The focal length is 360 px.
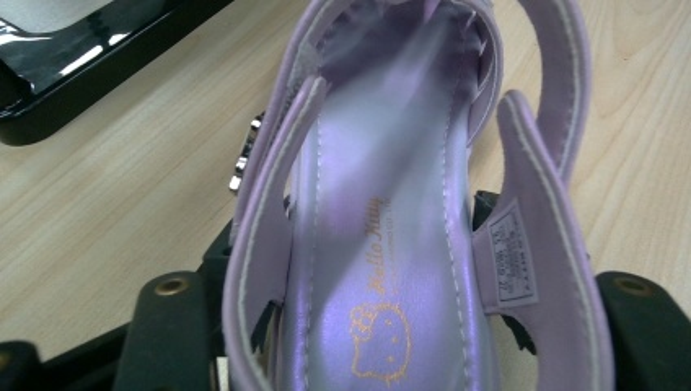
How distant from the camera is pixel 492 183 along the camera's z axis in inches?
4.18

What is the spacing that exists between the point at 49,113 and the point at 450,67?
14.2 cm

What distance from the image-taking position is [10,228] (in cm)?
11.3

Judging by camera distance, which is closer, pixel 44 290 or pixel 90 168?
pixel 44 290

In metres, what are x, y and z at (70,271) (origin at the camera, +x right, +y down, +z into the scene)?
(-0.084, 0.023, 0.107)

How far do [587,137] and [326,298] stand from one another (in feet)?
0.390

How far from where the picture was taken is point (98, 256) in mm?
109

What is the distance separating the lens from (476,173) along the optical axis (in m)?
0.111

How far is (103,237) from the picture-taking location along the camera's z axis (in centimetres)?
11.3

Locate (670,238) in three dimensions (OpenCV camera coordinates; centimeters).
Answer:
(10.4, 1.4, 11.2)

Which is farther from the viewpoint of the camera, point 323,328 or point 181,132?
point 181,132

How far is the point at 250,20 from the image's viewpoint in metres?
0.170

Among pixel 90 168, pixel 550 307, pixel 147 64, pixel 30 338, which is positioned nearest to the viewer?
pixel 550 307

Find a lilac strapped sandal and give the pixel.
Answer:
(383, 204)

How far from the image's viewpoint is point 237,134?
0.441 ft

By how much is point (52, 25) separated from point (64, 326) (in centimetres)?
14.2

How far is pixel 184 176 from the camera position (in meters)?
0.125

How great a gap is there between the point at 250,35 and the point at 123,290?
121 mm
